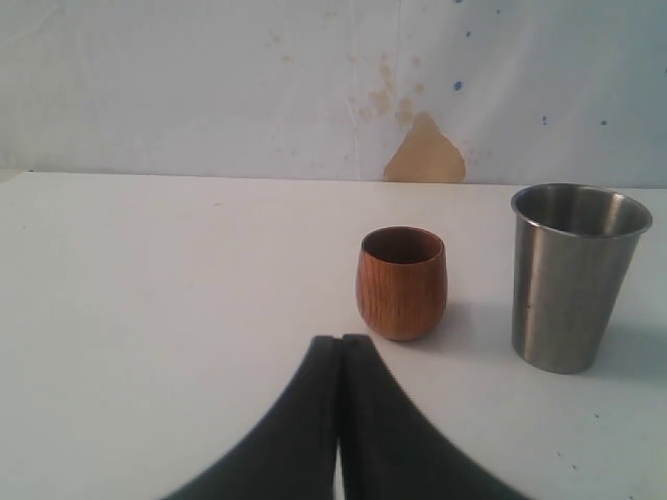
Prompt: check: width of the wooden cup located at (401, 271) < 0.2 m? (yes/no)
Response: yes

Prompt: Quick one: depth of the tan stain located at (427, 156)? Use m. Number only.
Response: 0.683

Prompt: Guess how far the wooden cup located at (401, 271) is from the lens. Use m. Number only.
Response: 0.391

